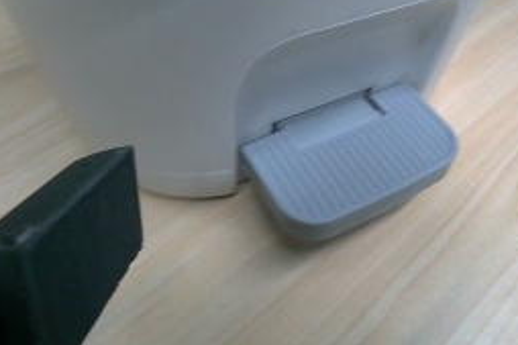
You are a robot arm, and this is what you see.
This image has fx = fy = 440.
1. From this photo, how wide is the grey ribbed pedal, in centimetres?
4.3 cm
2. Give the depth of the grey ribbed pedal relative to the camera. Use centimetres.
14.6 cm
